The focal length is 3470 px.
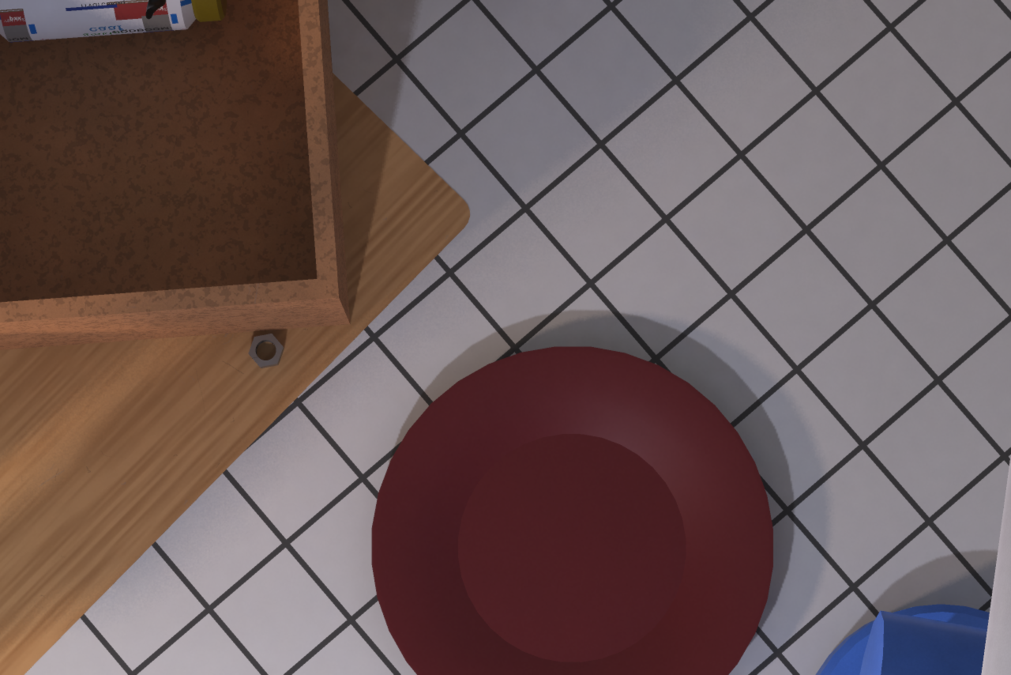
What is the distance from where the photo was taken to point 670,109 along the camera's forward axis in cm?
182.0

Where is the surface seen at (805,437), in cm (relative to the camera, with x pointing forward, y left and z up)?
(180.2, -15.6, -5.2)

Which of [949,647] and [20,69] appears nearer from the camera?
[949,647]

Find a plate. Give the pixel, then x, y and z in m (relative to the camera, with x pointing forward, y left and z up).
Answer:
[572, 525], at (1.793, -0.035, -0.097)

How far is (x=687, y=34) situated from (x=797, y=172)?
0.093 m

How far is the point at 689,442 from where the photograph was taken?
5.870ft

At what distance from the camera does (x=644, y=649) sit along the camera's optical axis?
178.4 cm

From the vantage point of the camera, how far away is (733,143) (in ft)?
5.963

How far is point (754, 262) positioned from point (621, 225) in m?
0.072

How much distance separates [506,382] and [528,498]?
61 millimetres

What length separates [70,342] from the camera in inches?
70.71

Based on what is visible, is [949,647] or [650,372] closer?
[949,647]

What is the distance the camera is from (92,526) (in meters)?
1.797

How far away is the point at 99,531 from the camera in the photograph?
1.796 m

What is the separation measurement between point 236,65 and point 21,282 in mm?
159

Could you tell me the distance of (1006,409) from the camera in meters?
1.803

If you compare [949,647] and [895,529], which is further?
[895,529]

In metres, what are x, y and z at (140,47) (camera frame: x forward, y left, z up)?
(1.820, 0.192, 0.152)
